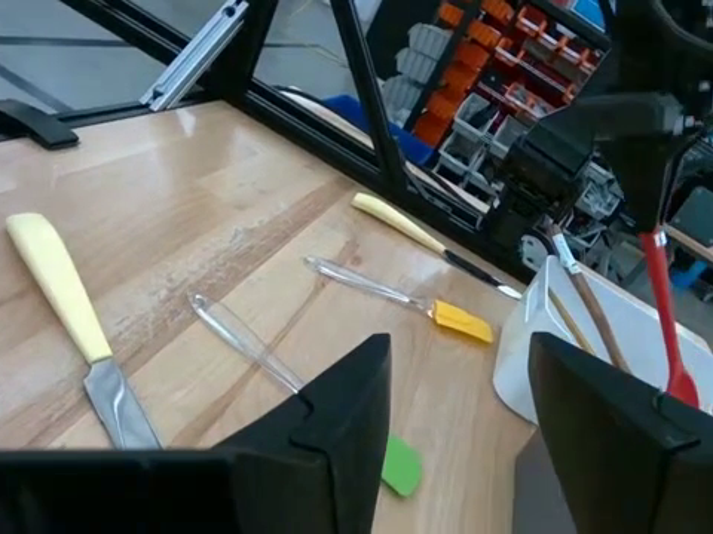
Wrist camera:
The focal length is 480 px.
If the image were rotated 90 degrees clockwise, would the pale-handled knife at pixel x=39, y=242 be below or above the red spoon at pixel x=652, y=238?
Above.
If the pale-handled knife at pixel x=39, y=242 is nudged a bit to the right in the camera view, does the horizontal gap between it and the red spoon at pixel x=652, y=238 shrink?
Yes.
